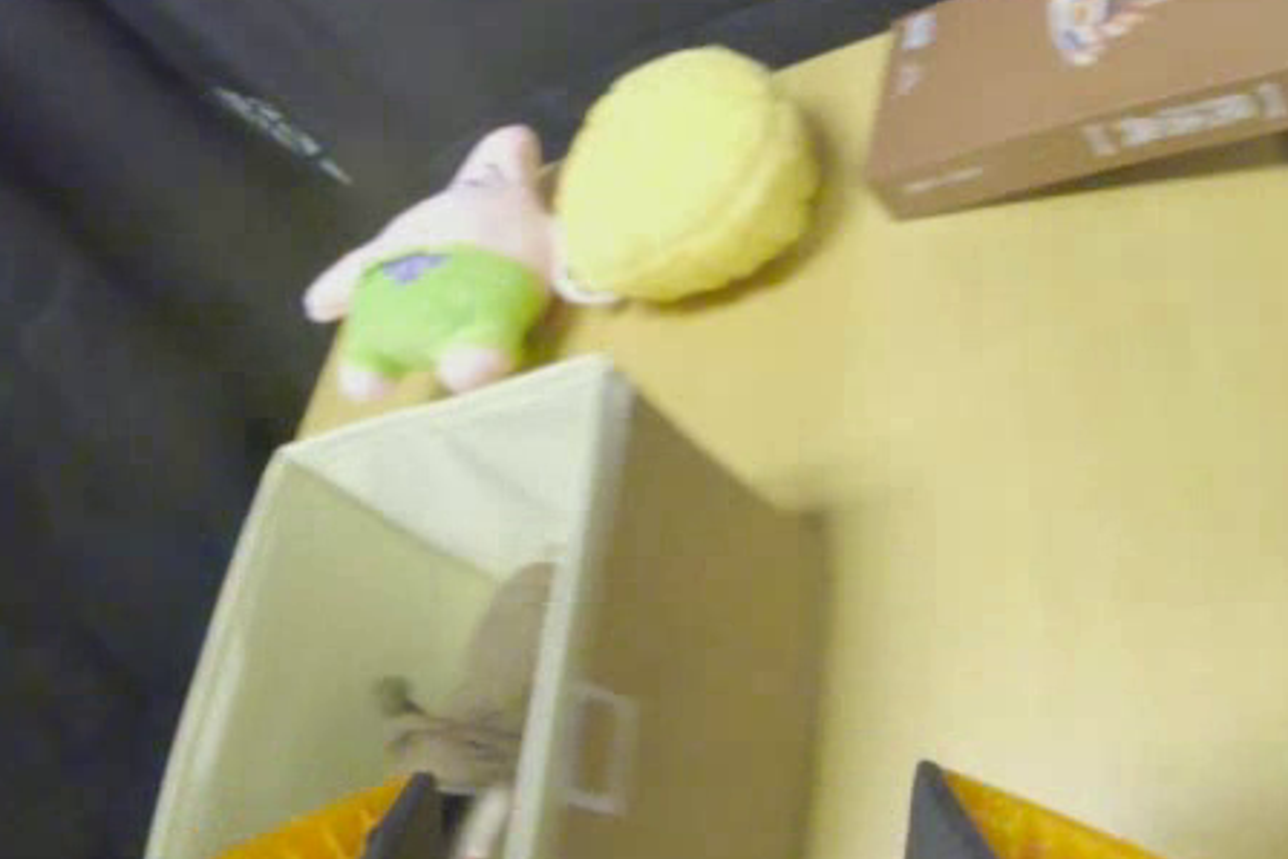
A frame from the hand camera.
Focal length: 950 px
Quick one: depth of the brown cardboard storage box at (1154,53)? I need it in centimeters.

39.0 centimeters

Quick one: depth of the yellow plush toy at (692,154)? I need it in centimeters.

49.5 centimeters

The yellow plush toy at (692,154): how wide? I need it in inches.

5.8 inches

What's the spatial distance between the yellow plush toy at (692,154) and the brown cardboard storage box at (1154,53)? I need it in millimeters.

253 millimeters

